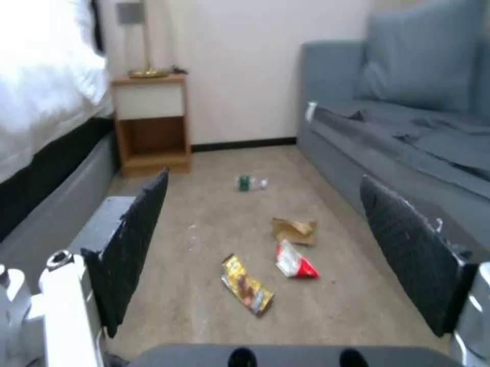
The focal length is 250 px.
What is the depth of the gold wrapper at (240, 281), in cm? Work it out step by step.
Real size ≈ 20.5 cm
Endpoints: (222, 263), (267, 308)
Apparent size = √((267 - 222)² + (308 - 263)²) = 64 px
Depth = focal length × real size / apparent size = 250 × 20.5 / 64 = 80.1 cm
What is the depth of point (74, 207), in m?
0.991
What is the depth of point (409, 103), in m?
1.418
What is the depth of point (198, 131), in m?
1.856
